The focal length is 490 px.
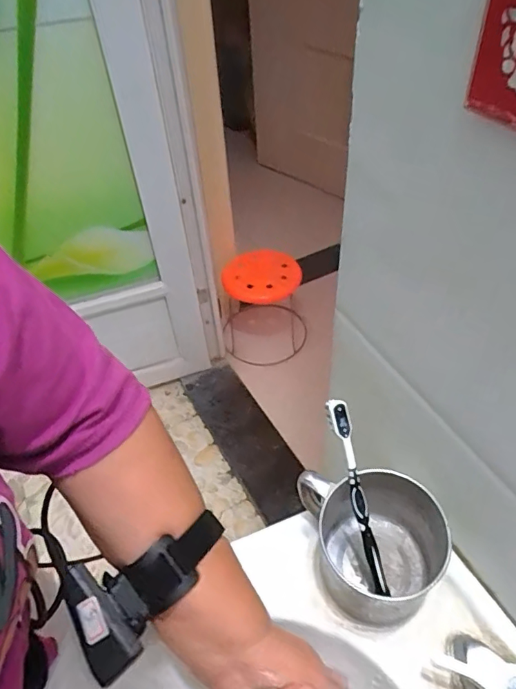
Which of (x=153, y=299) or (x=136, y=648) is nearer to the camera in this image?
(x=136, y=648)

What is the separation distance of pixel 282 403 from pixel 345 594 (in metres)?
1.103

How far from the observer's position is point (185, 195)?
1.144 metres

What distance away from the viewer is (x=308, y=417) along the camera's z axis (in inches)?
57.92

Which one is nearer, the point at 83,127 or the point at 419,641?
the point at 419,641

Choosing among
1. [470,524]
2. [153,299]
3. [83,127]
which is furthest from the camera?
[153,299]

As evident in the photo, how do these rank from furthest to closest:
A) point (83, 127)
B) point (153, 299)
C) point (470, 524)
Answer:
point (153, 299), point (83, 127), point (470, 524)

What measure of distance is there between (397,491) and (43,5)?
0.961 m

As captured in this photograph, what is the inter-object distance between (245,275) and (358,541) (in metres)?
1.087

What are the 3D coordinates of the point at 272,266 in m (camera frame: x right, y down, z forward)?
(0.044, -0.229, 1.442)

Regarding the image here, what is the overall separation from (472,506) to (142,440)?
239 millimetres

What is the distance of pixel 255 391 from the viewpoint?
154.6 centimetres

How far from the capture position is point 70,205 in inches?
40.60

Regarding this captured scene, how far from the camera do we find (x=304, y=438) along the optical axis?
1.448 m

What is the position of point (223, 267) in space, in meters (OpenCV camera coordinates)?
(-0.102, -0.225, 1.425)

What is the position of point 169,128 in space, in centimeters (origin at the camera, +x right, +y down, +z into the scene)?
(-18.8, -46.0, 103.3)

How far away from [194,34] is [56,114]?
1.451ft

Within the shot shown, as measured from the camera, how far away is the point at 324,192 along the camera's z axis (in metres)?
2.149

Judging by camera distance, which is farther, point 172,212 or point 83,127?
point 172,212

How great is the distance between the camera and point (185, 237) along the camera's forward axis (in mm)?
1227

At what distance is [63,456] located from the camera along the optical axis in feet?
0.997

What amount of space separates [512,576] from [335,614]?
0.137 m

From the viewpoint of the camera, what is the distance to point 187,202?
116.1 cm
